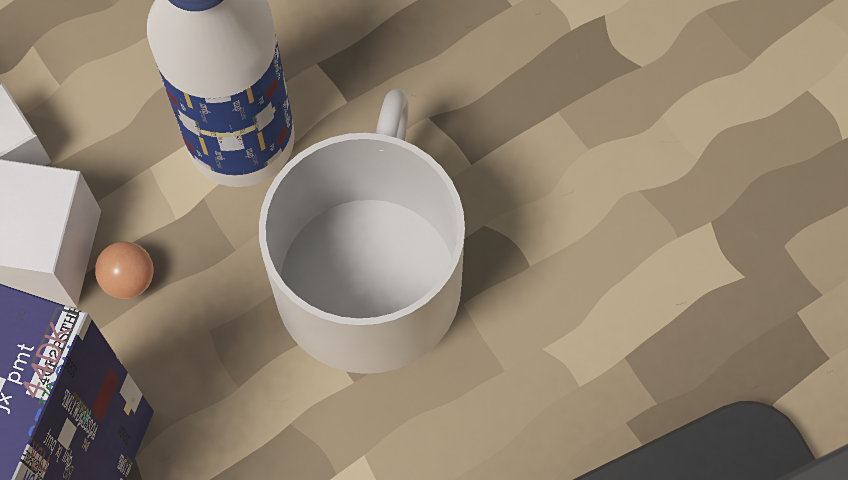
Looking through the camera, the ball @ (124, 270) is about 72.5 centimetres away.
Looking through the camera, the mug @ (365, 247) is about 75.2 centimetres away.
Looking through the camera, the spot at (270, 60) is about 67.8 centimetres away.
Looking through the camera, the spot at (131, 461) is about 71.6 centimetres away.
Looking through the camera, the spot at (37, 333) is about 58.3 centimetres away.
